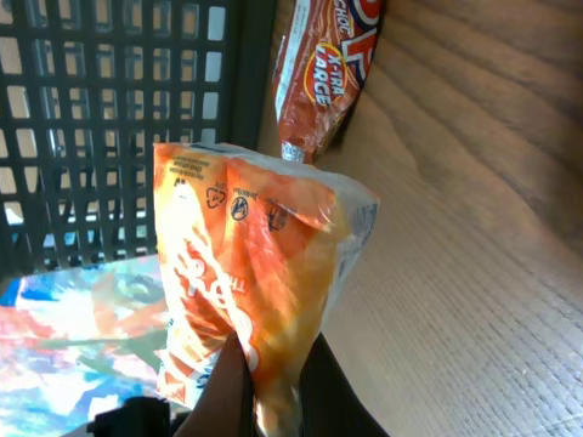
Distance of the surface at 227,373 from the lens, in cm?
6.9
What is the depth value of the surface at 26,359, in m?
1.113
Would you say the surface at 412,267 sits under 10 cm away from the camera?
no
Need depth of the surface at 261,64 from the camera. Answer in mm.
366
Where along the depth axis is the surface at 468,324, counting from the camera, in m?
0.149
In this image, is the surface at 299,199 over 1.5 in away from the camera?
yes
